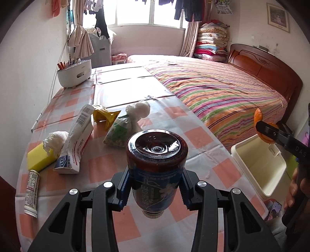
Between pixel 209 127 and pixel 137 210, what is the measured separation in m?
0.30

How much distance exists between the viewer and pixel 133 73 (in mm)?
622

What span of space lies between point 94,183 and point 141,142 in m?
0.16

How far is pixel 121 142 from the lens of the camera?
0.23 m

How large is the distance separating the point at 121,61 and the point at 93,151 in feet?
7.43

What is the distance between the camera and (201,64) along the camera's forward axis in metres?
1.07

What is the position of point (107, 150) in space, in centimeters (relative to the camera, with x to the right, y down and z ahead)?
(-9.9, 4.0, 23.4)

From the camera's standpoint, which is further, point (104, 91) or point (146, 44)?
point (146, 44)

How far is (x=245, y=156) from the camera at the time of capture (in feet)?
0.94

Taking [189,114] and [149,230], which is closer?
[149,230]

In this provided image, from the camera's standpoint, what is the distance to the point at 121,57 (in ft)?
6.18

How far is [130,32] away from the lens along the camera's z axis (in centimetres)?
180.0

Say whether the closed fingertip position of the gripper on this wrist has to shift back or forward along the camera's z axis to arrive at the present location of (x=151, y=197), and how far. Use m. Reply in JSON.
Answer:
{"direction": "back", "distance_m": 0.044}

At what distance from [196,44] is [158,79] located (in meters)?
2.57

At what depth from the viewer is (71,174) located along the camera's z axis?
182mm

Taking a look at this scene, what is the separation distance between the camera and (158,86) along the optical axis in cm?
49.3

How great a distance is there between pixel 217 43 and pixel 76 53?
8.625 ft

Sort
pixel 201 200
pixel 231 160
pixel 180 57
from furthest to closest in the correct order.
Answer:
pixel 180 57, pixel 231 160, pixel 201 200

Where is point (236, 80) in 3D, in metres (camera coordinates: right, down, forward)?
(0.727, -0.461, 0.811)

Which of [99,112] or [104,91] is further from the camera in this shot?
[104,91]

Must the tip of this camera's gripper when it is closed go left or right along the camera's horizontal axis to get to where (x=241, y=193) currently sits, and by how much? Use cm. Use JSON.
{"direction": "right", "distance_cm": 6.1}

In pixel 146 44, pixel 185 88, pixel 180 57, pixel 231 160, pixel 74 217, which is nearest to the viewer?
pixel 74 217

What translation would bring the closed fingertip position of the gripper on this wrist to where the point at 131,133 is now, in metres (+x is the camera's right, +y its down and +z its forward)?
(-0.045, -0.032, 0.097)

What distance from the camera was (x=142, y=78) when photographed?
0.56 metres

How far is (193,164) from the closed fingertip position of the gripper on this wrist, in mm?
121

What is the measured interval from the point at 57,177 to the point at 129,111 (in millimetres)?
210

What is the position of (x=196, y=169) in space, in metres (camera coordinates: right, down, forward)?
(0.080, 0.072, 0.213)
